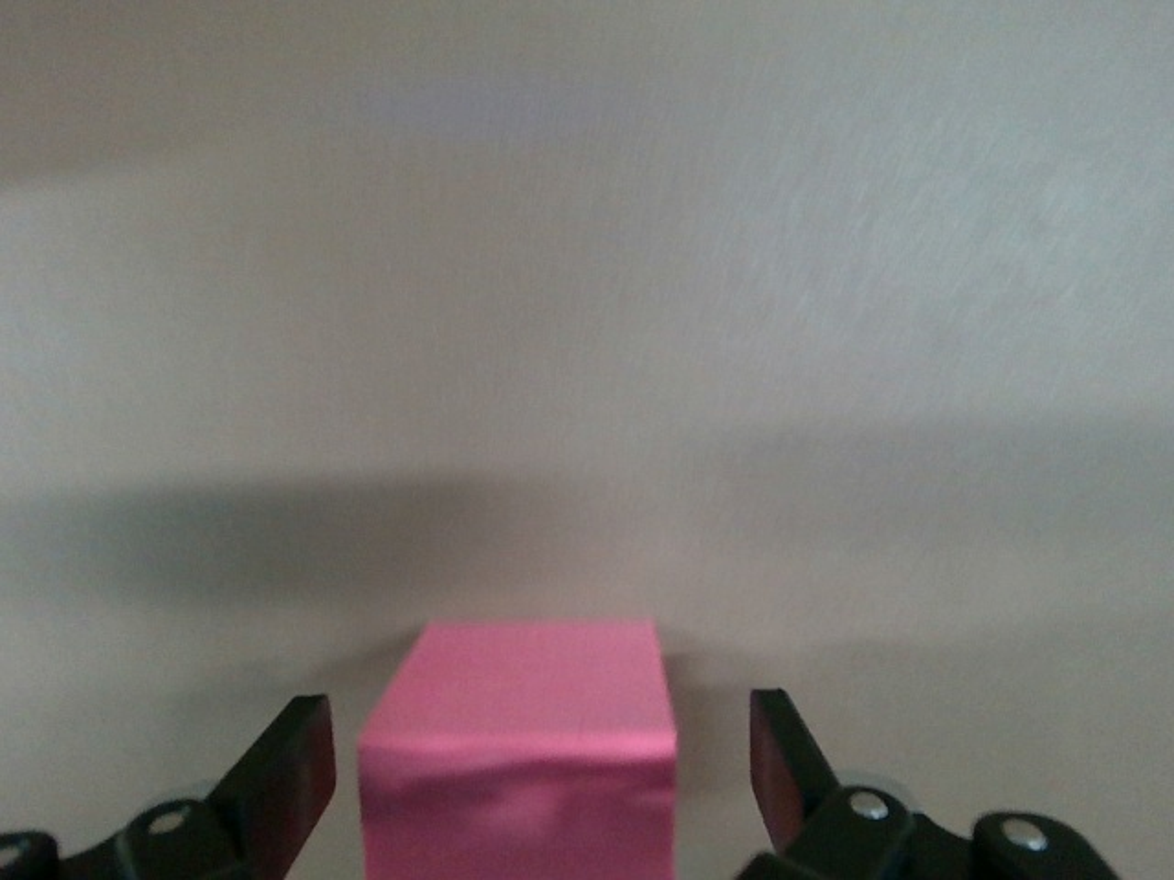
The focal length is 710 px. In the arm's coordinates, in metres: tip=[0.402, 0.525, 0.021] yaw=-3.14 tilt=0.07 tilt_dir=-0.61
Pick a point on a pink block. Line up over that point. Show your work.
Pink block: pixel (520, 741)
Spot straight below the gripper: (544, 701)
Error right in the picture ≈ -0.001 m
Error up in the picture ≈ 0.008 m (measured in the arm's xy plane; from this camera angle, the point appears below the landing spot)
Picture right, in the arm's axes = (cos(yaw), sin(yaw)) = (cos(-3.14), sin(-3.14)) = (-1.000, -0.002)
Picture up, in the arm's axes = (-sin(yaw), cos(yaw)) = (0.002, -1.000)
Move = error right × picture right + error up × picture up = -0.001 × (-1.000, -0.002) + 0.008 × (0.002, -1.000) = (0.001, -0.008) m
New position = tip + move = (0.402, 0.525) + (0.001, -0.008) = (0.403, 0.517) m
Distance to move = √(0.001² + (-0.008)²) = 0.008 m
Lined up to begin with (within 0.02 m)? 0.008 < 0.02, so yes
